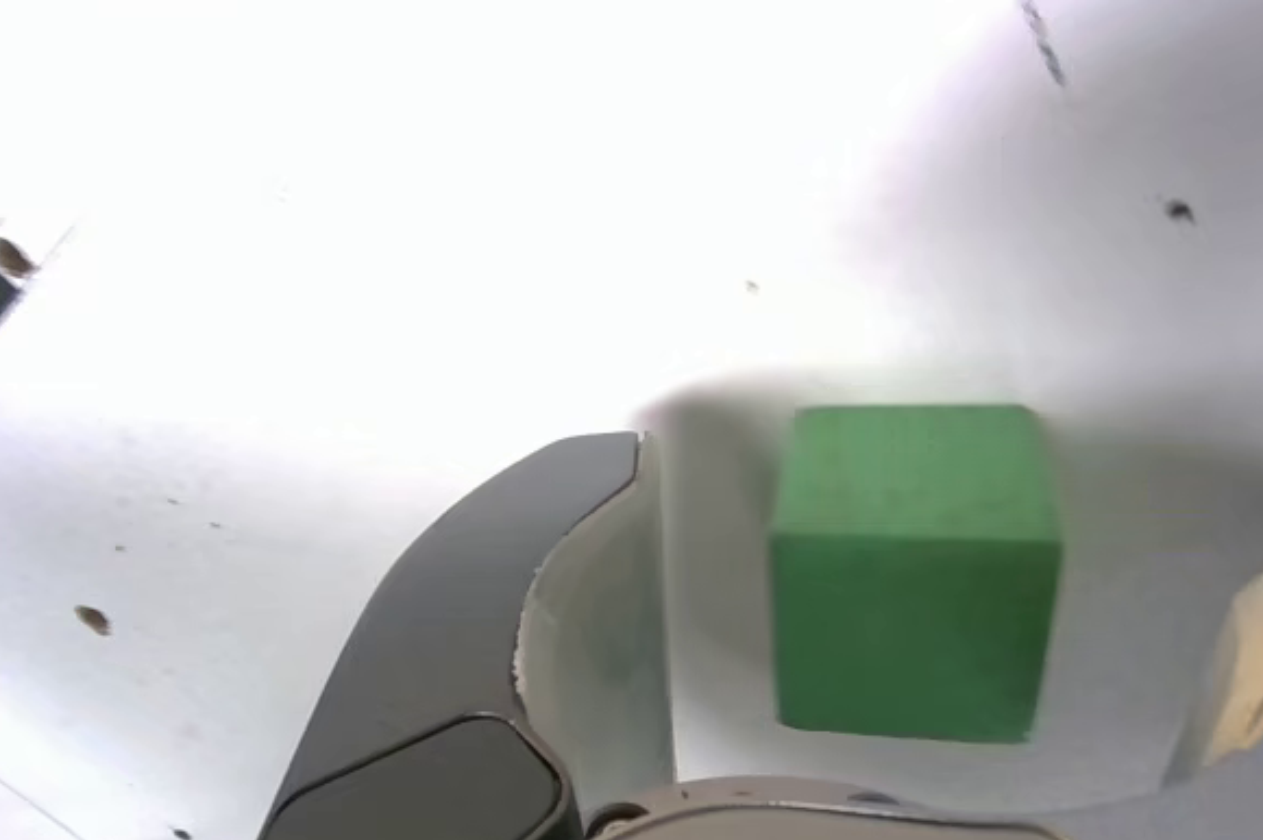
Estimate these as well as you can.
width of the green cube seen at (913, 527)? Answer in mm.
Just about 36mm.
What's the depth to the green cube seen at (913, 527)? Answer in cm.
Depth: 11.2cm.
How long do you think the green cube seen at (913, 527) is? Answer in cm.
around 5.3cm
